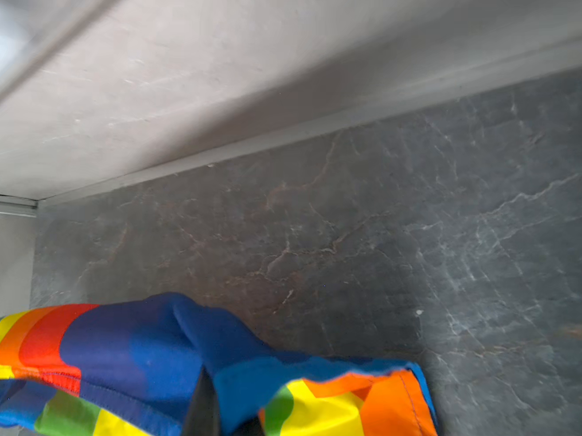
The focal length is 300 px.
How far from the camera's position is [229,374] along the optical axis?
0.263 ft

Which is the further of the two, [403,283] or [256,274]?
[256,274]

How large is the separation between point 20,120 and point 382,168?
365 mm

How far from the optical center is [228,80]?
0.24 meters

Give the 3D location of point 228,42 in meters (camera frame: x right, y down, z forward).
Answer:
(-0.043, -0.112, 0.192)

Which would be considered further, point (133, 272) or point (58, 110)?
point (133, 272)

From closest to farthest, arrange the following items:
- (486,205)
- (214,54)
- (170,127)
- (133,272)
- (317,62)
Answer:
1. (214,54)
2. (317,62)
3. (486,205)
4. (170,127)
5. (133,272)

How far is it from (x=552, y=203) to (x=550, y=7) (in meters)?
0.12

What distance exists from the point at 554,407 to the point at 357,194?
0.18m

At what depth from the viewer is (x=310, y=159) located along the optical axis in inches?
12.77

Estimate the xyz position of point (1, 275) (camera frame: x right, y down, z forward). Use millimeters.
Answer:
(-656, 126, 562)

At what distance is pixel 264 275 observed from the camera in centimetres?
33.3

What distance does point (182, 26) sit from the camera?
6.79 inches

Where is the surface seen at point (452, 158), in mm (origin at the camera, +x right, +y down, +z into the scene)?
(128, -47, 278)

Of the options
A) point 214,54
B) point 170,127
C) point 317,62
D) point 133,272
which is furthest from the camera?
point 133,272

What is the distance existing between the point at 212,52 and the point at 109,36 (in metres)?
0.07

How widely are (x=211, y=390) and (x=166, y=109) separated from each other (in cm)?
26.1

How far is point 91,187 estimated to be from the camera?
48.7cm

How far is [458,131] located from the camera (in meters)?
0.28

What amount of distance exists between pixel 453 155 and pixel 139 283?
403mm

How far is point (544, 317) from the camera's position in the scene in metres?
0.25

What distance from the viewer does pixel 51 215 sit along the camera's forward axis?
540 mm

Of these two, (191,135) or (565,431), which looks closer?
(565,431)
